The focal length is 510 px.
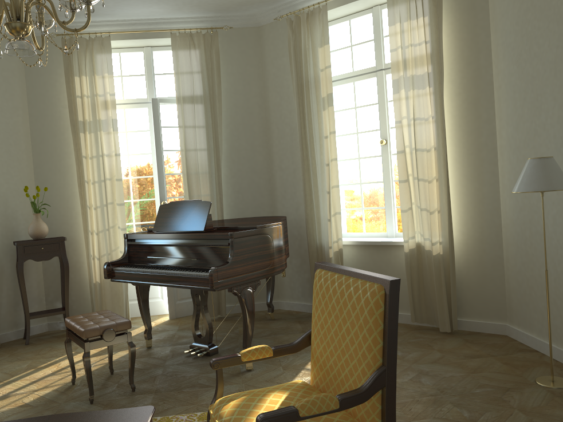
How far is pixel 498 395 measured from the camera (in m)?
3.37

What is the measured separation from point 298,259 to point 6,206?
3.40 meters

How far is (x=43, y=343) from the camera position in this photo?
5.48m

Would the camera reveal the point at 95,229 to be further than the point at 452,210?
Yes

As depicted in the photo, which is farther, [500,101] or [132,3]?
[132,3]

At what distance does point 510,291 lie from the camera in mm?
4549

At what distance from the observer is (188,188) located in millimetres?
5922

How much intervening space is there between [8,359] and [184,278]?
2.30m

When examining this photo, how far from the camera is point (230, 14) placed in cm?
604

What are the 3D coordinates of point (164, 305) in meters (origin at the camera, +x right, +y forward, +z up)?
(-1.50, 6.49, -1.21)

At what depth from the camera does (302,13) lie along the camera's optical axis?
5588 mm

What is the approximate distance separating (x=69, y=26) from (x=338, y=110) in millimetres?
3294

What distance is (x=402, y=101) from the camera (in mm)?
5004

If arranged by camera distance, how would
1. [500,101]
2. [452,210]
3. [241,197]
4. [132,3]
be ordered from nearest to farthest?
[500,101], [452,210], [132,3], [241,197]

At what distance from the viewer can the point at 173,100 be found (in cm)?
624

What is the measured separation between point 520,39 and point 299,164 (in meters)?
2.68

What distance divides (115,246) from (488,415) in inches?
174

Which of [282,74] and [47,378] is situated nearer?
[47,378]

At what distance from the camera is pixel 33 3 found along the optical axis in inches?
90.0

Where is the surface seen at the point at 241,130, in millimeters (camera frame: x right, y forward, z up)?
(-485, 6227, 991)

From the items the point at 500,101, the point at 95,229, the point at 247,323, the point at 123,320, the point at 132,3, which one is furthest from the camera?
the point at 95,229

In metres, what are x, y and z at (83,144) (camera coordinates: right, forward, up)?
(-2.30, 5.87, 0.78)

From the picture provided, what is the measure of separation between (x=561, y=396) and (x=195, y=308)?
9.86ft
